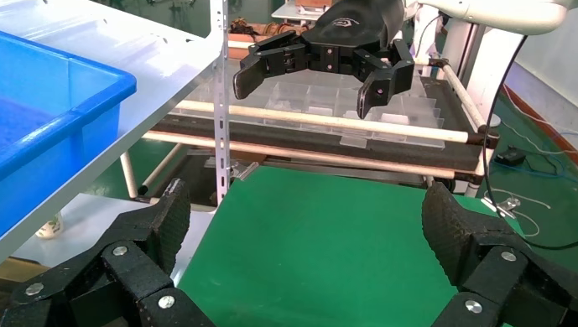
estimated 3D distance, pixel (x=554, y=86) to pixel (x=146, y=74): 355 centimeters
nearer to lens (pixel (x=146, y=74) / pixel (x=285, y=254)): pixel (x=146, y=74)
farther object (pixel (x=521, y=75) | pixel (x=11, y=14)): pixel (x=521, y=75)
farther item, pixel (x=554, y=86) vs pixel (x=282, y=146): pixel (x=554, y=86)
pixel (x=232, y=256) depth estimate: 62 centimeters
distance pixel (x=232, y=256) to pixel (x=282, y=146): 49 centimeters
